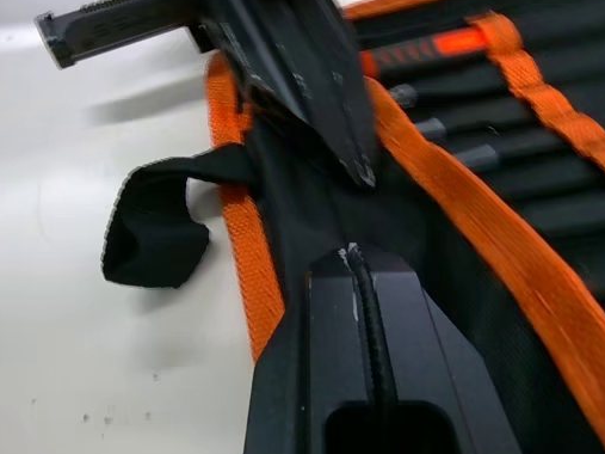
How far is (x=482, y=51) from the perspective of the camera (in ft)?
0.474

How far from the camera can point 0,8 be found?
217 mm

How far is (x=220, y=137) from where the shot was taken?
13.3cm

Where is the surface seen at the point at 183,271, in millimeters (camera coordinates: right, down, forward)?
(-27, 10, 108)

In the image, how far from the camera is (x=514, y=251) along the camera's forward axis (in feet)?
0.315

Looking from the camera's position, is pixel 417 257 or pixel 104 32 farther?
pixel 104 32

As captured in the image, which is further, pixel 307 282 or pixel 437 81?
pixel 437 81

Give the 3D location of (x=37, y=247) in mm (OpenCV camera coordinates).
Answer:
(-67, 5, 119)

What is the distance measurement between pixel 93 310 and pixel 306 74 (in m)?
0.077

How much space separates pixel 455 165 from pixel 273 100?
0.048m

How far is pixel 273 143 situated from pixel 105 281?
0.179ft

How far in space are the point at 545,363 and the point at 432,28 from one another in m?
0.116

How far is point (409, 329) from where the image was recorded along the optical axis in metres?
0.067

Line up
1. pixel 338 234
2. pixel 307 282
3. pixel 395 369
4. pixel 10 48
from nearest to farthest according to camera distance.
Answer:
1. pixel 395 369
2. pixel 307 282
3. pixel 338 234
4. pixel 10 48

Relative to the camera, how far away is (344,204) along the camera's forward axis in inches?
4.60

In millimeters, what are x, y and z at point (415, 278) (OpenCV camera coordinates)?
(19, 9, 79)

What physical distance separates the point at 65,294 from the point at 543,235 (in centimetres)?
10.9

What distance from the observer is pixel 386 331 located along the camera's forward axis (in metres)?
0.066

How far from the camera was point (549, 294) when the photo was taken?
0.089 metres

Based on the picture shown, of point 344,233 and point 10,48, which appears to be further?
point 10,48

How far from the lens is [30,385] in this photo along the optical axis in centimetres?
9.6

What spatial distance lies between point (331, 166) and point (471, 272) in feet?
0.143

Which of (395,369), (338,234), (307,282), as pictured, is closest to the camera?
(395,369)
